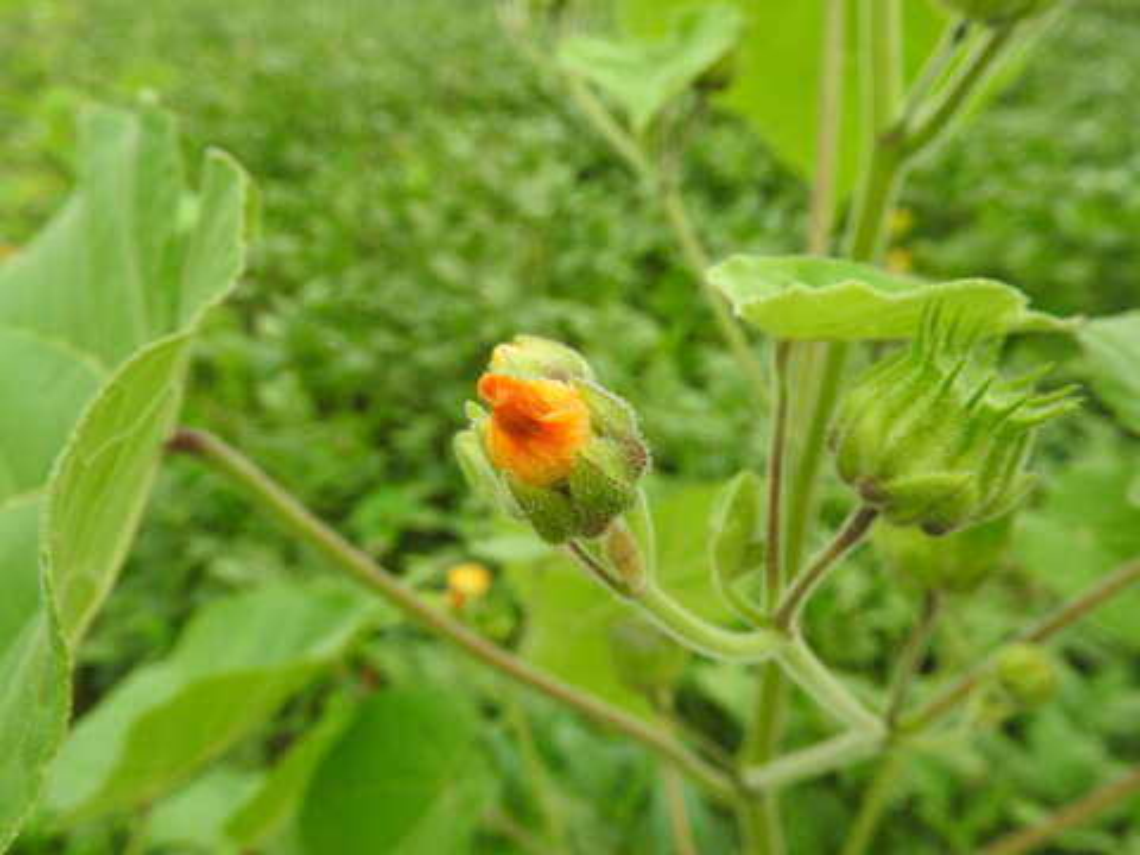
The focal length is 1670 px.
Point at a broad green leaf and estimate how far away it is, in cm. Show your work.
Position in the image: (860, 298)
Endpoints: (708, 279), (1060, 321)
Span in pixels = √((1060 - 708)² + (321 - 279)²) = 354 px
Real span ≈ 2.8 cm
Depth = focal length · real span / span in pixels = 1670 · 2.8 / 354 = 13.2 cm
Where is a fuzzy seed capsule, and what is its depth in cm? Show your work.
Position in the image: (939, 433)
Endpoints: (834, 450), (1077, 404)
Span in pixels = √((1077 - 834)² + (450 - 404)²) = 247 px
Real span ≈ 2.0 cm
Depth = focal length · real span / span in pixels = 1670 · 2.0 / 247 = 13.5 cm
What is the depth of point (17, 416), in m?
0.204
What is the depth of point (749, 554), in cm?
15.7
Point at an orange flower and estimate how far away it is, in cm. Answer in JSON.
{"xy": [535, 426], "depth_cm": 13.2}
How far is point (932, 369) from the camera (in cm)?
13.7
